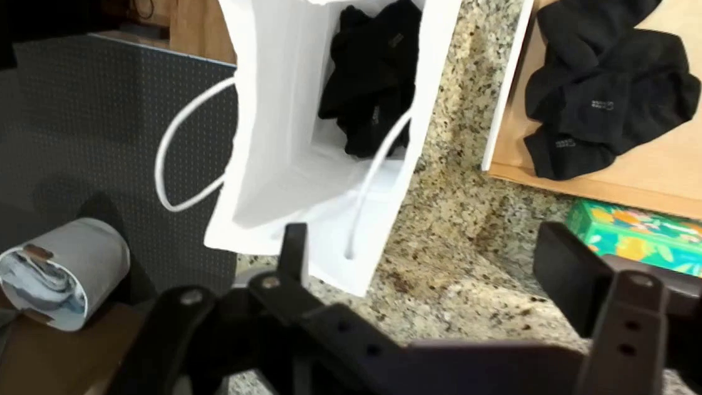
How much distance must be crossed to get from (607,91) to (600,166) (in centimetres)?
9.6

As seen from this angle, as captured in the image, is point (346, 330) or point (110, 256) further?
point (110, 256)

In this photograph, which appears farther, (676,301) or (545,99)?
(545,99)

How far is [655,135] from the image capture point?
570mm

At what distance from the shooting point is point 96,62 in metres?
1.682

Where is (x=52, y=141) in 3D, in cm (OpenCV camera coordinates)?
(-123.6, -23.1, 187.6)

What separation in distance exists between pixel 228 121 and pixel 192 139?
175 mm

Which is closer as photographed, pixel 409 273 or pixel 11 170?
pixel 409 273

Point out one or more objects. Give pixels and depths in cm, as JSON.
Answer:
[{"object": "paper bag", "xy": [272, 92], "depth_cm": 42.2}, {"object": "counter", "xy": [469, 223], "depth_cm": 68.6}, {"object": "tissue box", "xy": [656, 239], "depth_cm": 54.6}]

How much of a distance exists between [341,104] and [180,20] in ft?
3.999

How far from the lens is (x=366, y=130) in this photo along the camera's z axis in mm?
596

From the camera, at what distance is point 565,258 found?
5.58 inches

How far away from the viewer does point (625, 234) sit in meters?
0.548

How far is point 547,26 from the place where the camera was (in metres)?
0.531

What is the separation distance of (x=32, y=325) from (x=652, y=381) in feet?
7.450

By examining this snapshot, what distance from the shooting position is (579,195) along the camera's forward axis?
59.6 cm

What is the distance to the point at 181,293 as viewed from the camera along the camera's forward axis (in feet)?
0.355

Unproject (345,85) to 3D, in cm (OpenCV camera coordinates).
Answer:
(-0.7, -14.4, 58.7)
